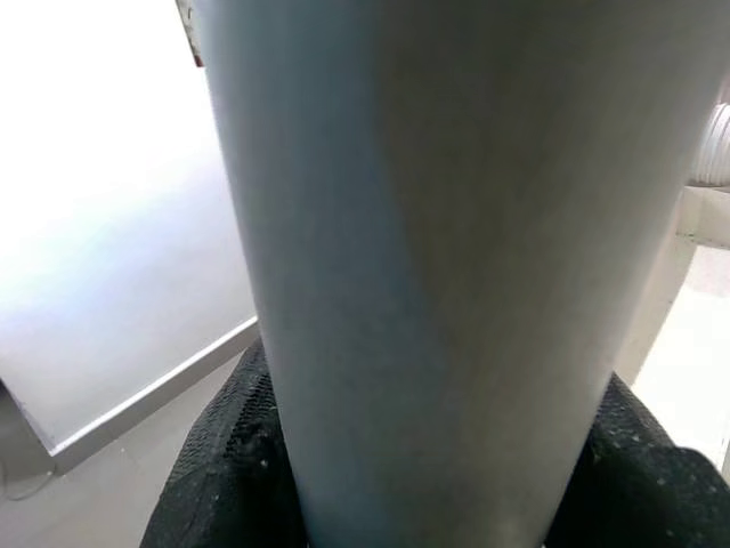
> Compute the depth of the spot at (301, 203) in camera coordinates.
A) 6.4 cm
B) 3.0 cm
C) 2.1 cm
D) 4.4 cm
D
> Compute the depth of the spot at (270, 57) in camera coordinates.
A) 3.9 cm
B) 0.9 cm
C) 1.9 cm
A
> Compute the depth of the leg seen at (422, 228) in camera coordinates.
A) 4.2 cm
B) 6.0 cm
A
> Compute the depth of the spot at (406, 220) in camera coordinates.
A) 7.1 cm
B) 12.3 cm
C) 2.4 cm
D) 4.1 cm
D
> Compute the depth of the spot at (634, 131) in camera coordinates.
A) 4.1 cm
B) 1.0 cm
C) 2.0 cm
D) 8.1 cm
A
